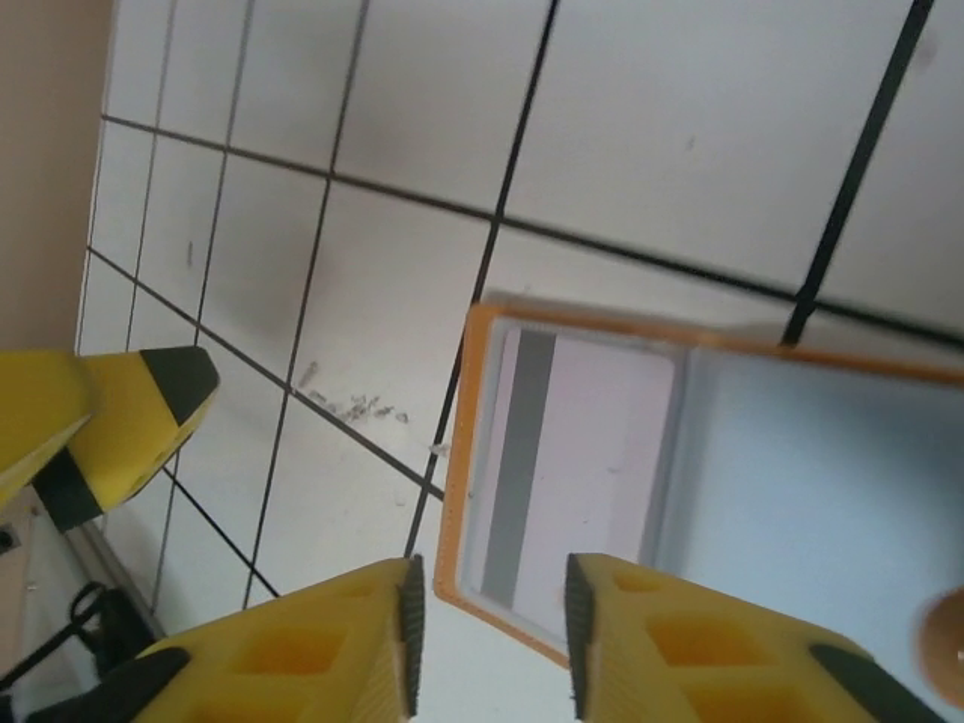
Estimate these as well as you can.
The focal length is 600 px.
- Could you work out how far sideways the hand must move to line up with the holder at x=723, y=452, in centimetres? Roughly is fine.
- Estimate: 6 cm right.
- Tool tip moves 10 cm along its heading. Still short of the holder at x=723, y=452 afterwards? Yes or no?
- no
